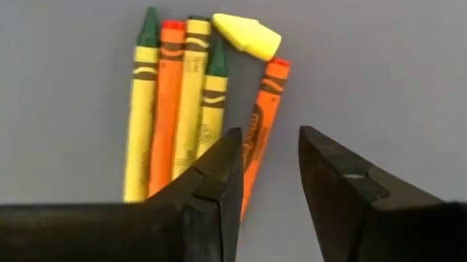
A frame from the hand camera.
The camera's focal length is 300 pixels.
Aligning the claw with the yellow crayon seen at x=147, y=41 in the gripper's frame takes 0.044 m to the left and 0.035 m up.
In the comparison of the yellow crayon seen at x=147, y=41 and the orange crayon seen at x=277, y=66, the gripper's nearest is the orange crayon.
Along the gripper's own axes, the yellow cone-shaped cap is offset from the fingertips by 0.006 m to the left, 0.035 m up and 0.014 m forward.
